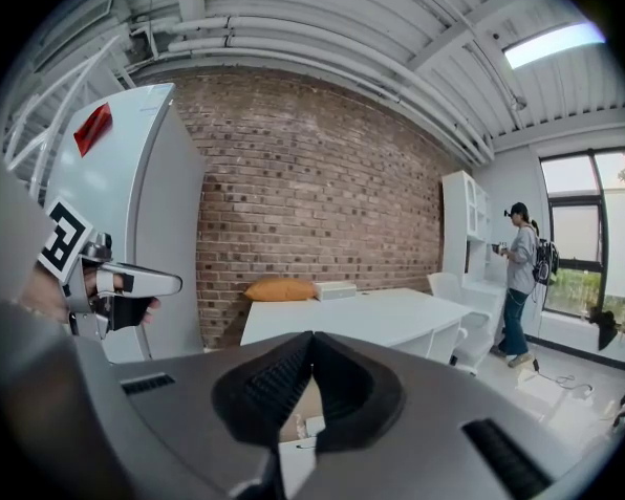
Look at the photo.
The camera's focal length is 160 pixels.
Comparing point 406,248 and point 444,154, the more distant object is point 444,154.
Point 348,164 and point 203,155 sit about ninety-eight centimetres from each other.
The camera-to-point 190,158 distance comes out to fifty-four centimetres.
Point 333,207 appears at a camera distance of one hundred five centimetres.
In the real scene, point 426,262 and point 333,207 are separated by one hundred eleven centimetres, point to point.
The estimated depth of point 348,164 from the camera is one hundred seven centimetres.
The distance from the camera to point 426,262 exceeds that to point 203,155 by fifty-eight centimetres.
